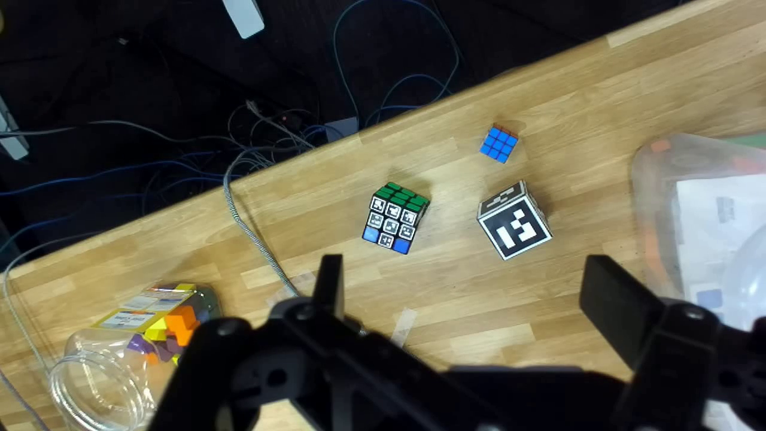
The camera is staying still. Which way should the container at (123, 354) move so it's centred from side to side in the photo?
Right

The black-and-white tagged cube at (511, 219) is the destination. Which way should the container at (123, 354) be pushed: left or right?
Right

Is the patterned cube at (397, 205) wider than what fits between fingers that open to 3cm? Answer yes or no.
Yes

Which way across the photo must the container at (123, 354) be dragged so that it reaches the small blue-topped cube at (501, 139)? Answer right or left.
Right

